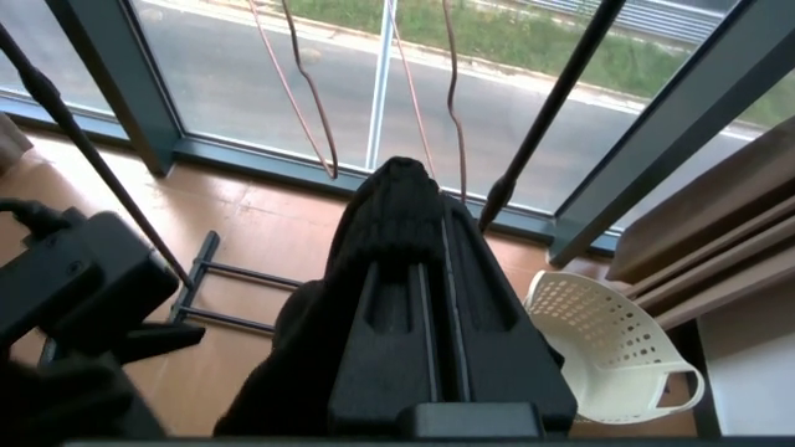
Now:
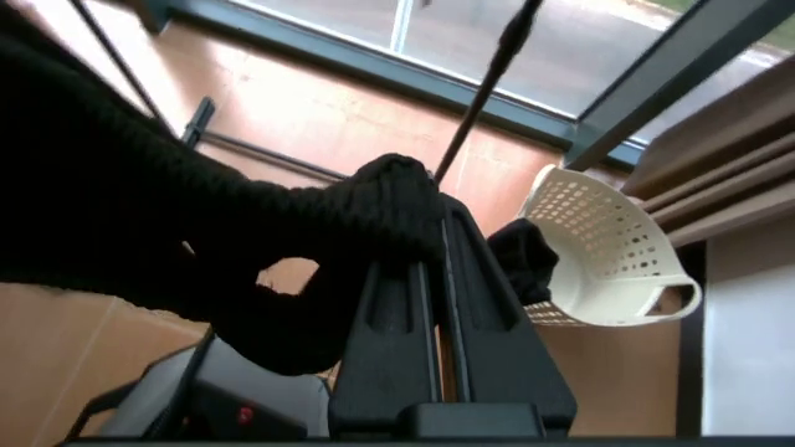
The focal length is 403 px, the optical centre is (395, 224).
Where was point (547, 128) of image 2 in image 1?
[526, 226]
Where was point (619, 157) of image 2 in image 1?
[602, 246]
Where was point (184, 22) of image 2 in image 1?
[187, 164]
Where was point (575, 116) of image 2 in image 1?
[552, 212]
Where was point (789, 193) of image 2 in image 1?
[756, 274]
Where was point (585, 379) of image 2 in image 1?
out of view
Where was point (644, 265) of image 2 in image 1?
[643, 352]
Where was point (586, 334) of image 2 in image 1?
[603, 428]
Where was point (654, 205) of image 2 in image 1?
[641, 289]
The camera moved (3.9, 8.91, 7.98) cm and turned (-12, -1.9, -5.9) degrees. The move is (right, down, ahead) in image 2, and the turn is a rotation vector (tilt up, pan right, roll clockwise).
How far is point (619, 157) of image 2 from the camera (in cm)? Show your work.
Same point in image 1: (602, 246)
Lens distortion: small
Without the rotation = (602, 246) rotated by (12, 1.9, 5.9) degrees = (621, 183)
Shift in y = 183 - 157 = 26 px
Pixels from centre = 183 - 224 = -41 px
Depth = (focal length × move down - pixels from centre × move ahead) / shift = (403 × 8.91 - (-41) × 7.98) / 26 = (3590.73 - (-327.18)) / 26 = 3917.91 / 26 = 150.7 cm
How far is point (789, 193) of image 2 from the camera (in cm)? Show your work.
Same point in image 1: (756, 274)
Lens distortion: too large to triangulate
Depth by eye ≈ 93.2 cm
